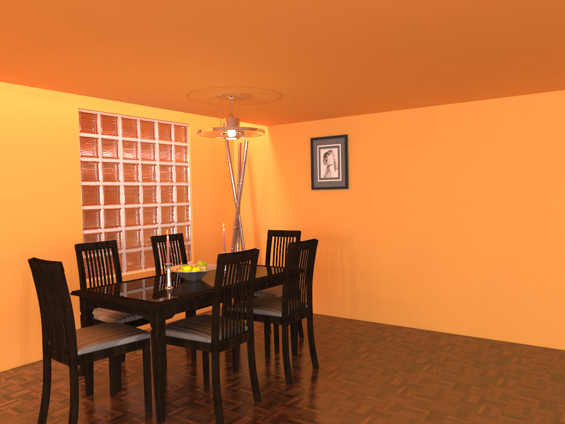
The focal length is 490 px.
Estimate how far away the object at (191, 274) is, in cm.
292.2
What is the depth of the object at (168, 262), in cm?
265.7
